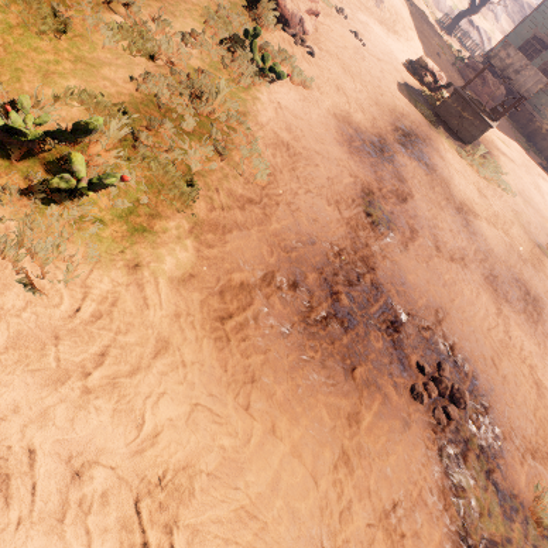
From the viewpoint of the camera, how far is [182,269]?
3495mm

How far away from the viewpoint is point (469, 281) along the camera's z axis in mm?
7161

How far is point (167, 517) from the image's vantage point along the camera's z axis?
8.14ft

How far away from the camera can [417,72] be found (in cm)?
1429

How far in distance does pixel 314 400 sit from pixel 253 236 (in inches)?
61.8

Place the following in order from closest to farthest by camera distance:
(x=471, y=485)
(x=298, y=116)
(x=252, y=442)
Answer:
(x=252, y=442) < (x=471, y=485) < (x=298, y=116)

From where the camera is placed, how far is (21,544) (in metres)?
1.99

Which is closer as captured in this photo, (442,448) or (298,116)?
(442,448)

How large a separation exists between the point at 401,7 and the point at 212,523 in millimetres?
20823

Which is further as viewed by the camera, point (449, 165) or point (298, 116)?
point (449, 165)

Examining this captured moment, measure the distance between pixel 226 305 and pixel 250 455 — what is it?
3.63ft

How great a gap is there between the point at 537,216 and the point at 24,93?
12897 millimetres

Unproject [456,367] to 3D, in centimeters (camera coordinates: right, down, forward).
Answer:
(205, 104, 542)

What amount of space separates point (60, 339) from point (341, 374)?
238 centimetres

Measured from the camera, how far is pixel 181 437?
2.74 m

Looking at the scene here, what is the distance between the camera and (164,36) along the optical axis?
513 cm

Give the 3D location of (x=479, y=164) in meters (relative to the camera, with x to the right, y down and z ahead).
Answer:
(5.52, -3.01, 12.55)

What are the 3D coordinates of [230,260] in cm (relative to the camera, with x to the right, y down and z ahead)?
(-39, -13, 393)

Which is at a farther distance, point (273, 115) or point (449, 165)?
point (449, 165)

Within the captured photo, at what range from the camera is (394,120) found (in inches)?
391

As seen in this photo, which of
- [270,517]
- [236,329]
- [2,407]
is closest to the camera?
[2,407]

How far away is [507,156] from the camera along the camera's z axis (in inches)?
630

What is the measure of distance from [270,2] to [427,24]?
671 inches
